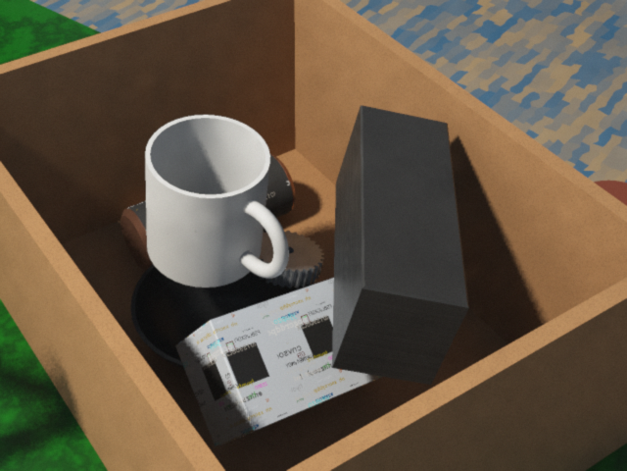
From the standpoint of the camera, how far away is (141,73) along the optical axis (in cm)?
75.1

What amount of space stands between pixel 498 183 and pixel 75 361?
0.295 m

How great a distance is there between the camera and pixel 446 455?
511 millimetres

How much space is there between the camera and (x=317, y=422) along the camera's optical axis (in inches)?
26.49

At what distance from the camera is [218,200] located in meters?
0.621

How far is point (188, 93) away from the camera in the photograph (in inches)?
31.05

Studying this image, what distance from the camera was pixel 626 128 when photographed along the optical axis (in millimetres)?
1999

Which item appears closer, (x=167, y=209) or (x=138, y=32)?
(x=167, y=209)

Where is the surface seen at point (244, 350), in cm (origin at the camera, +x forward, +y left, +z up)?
(59.1, 4.1, -6.8)

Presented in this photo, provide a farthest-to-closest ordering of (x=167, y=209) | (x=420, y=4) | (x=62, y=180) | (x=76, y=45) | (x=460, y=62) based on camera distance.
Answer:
(x=420, y=4) > (x=460, y=62) > (x=62, y=180) > (x=76, y=45) > (x=167, y=209)

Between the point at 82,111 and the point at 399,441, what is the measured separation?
0.392 m

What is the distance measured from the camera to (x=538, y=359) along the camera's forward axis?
0.509 metres

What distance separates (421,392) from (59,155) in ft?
1.055

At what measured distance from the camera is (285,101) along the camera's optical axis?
2.808 ft

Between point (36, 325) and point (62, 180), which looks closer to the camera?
point (36, 325)

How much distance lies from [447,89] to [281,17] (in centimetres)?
18.8

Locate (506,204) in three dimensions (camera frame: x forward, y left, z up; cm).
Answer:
(66.4, -12.9, 2.1)
